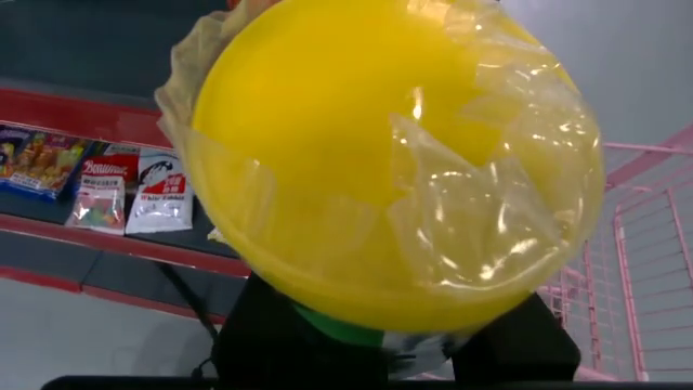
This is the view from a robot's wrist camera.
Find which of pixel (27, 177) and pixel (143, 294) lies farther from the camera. Pixel (143, 294).
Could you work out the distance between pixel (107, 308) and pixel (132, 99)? 1.07 meters.
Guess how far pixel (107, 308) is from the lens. 1.13 meters.
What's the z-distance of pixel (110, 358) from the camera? 1.07 meters.
